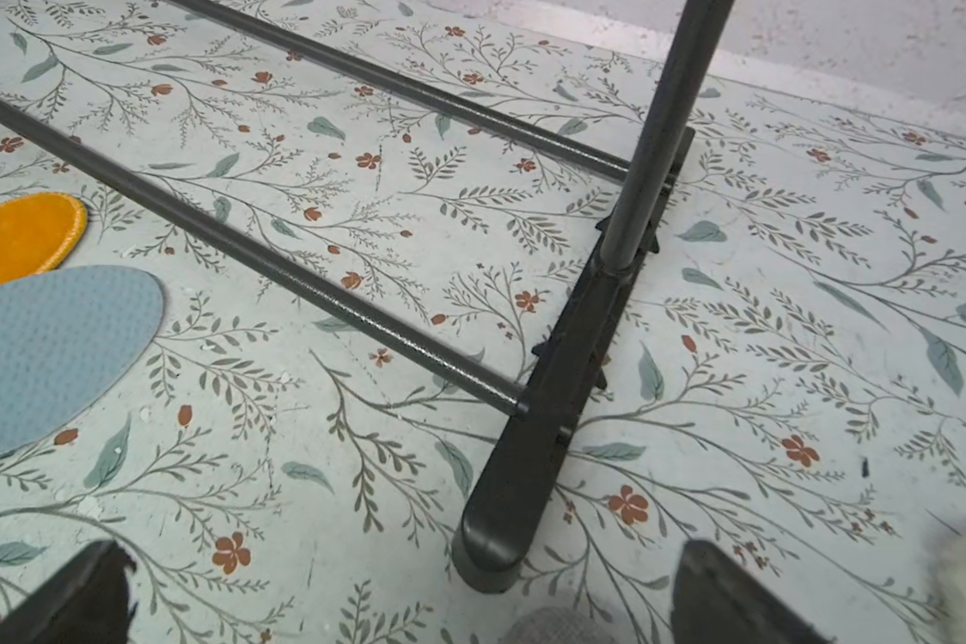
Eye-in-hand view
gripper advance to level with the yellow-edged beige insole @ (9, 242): 22.6 cm
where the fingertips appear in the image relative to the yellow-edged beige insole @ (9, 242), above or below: Below
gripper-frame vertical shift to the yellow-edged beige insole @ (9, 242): Down by 5.4 cm
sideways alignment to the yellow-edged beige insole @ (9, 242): Left by 22.3 cm
